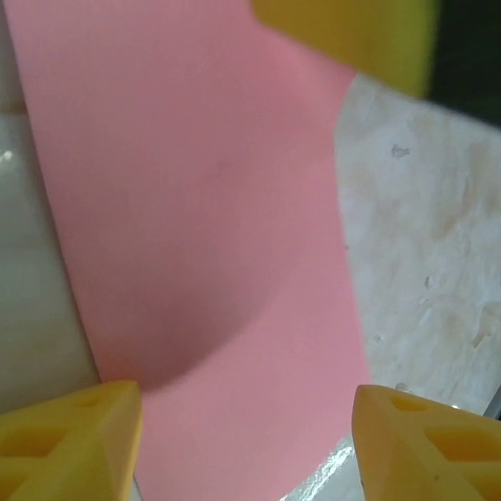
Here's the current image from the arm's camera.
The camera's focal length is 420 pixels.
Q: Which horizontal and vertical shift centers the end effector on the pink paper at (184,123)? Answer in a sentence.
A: The offset is 16 mm to the left and 55 mm up.
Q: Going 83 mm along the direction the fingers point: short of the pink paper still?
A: nope
